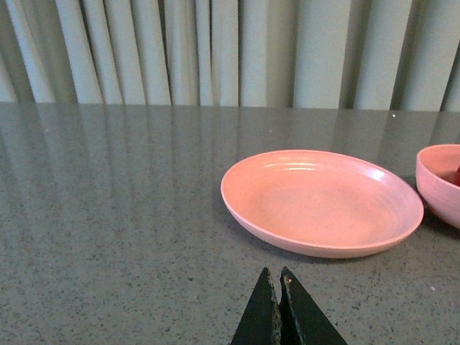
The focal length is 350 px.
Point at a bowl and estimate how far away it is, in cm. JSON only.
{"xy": [458, 203], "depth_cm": 29.0}
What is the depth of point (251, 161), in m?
0.402
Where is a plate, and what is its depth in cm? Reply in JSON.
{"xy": [321, 200], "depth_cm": 36.6}
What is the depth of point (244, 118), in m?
0.656
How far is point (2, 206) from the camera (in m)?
0.353
